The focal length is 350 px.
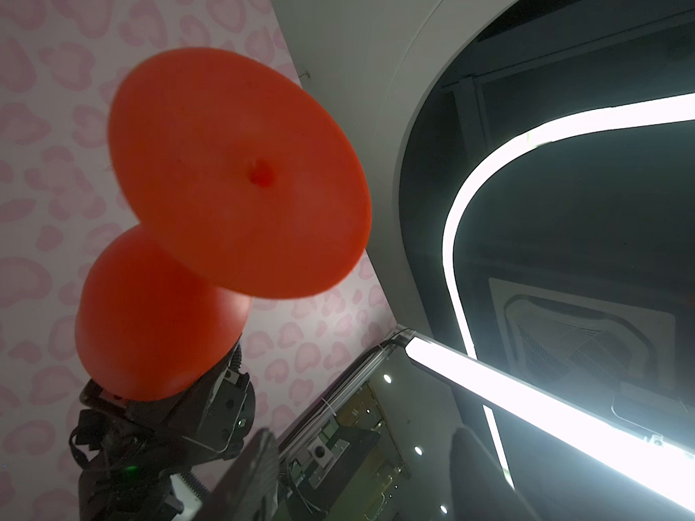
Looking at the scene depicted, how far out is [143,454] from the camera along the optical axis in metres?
0.31

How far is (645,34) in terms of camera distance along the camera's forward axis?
1394mm

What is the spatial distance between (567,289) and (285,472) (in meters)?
1.90

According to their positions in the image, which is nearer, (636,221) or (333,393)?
(333,393)

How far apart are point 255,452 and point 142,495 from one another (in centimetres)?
30.2

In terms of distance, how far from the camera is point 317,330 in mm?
852

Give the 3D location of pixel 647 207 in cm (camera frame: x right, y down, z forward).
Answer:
(148.4, -24.4, 163.4)

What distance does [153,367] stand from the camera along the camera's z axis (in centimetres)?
20.0

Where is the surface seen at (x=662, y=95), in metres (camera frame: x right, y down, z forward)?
(1.073, -0.523, 1.116)

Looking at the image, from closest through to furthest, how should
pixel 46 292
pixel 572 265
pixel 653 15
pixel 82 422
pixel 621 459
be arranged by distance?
1. pixel 82 422
2. pixel 621 459
3. pixel 46 292
4. pixel 653 15
5. pixel 572 265

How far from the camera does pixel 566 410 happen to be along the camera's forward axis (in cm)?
59.0

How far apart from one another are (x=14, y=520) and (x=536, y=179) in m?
2.33

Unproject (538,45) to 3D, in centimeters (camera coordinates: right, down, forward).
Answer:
(98.5, -103.2, 170.2)

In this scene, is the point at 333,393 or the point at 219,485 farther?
the point at 333,393

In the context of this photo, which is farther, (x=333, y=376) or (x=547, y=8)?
(x=547, y=8)

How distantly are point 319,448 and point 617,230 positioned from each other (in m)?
1.87

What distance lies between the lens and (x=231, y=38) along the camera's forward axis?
2.111 feet

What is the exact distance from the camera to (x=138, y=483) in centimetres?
30.5

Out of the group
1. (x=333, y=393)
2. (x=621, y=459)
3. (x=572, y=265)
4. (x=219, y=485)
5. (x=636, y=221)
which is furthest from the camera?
(x=572, y=265)

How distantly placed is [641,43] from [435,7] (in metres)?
0.96

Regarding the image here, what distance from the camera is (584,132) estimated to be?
1.34 metres

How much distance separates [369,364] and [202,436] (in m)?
0.69

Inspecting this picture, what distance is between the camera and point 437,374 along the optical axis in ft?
2.69
